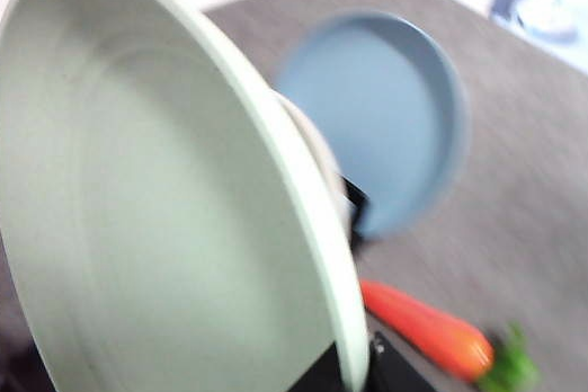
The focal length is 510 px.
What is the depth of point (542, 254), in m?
0.555
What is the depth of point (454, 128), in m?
0.456
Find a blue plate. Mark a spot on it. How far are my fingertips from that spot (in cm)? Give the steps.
Where the fingertips would meet: at (360, 349), depth ≈ 13.3 cm
Blue plate: at (386, 123), depth ≈ 48.5 cm
Forward = object depth − fingertip depth = 48.5 − 13.3 = 35.2 cm
Right of the fingertips ≈ 2.5 cm
Down from the fingertips ≈ -14.3 cm
Straight-line distance = √(forward² + right² + down²) = √(35.2² + 2.5² + (-14.3)²) = 38.1 cm
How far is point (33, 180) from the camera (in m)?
0.200
